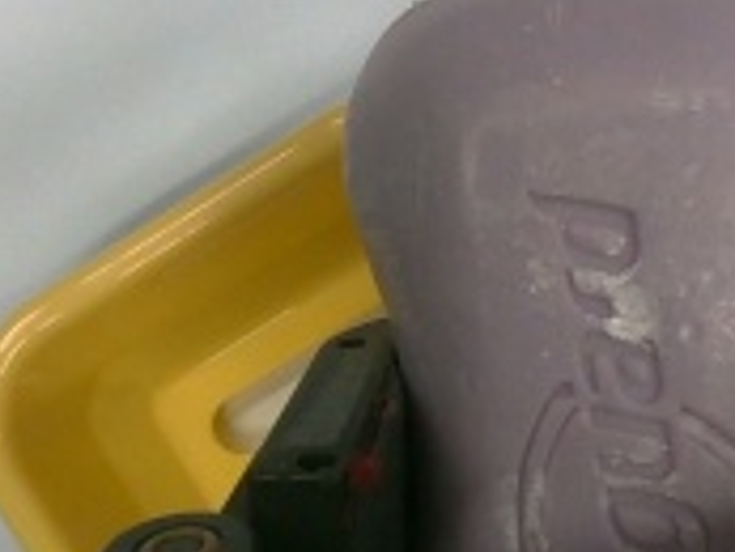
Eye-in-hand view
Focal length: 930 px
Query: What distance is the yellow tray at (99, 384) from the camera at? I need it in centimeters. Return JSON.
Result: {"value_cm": 16.2}
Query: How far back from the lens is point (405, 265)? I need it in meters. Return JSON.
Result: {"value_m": 0.084}
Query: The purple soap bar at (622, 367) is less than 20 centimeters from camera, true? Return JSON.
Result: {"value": true}
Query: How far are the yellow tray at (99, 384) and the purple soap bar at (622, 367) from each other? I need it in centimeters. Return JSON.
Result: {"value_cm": 10.8}
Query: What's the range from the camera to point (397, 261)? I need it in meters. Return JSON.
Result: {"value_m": 0.085}
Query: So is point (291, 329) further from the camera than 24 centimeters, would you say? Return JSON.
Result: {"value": false}
